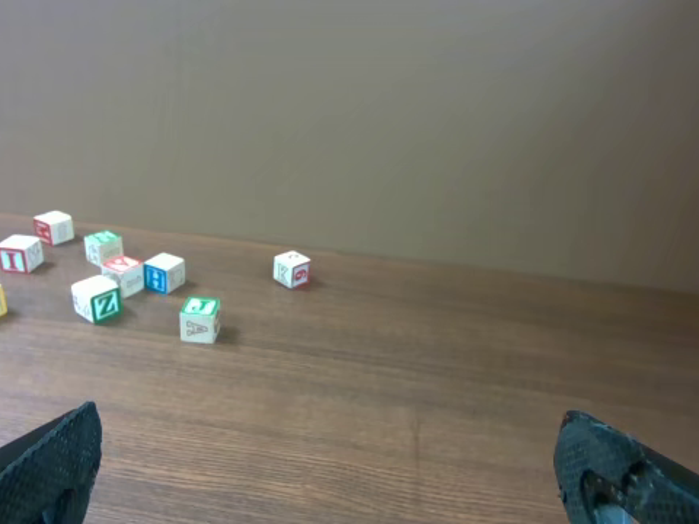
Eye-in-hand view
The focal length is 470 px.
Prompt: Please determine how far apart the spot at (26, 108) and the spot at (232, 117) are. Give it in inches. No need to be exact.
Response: 10

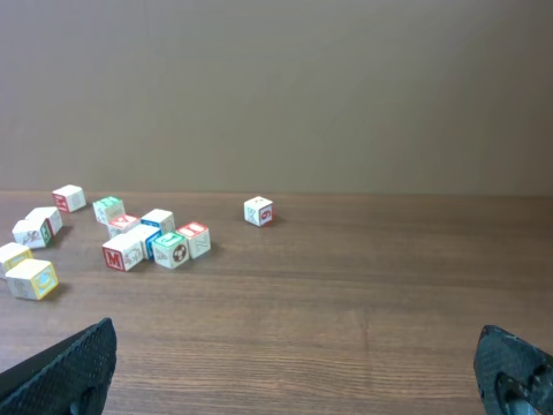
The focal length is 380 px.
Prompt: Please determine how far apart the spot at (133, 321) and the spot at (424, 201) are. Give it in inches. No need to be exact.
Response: 18

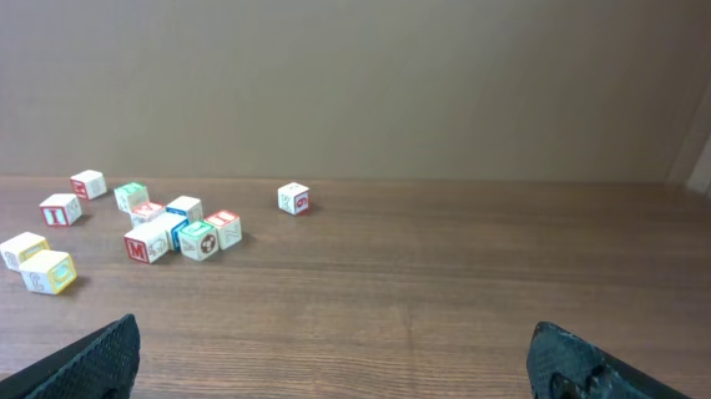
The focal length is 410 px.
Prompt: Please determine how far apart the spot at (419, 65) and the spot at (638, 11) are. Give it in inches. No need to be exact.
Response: 12

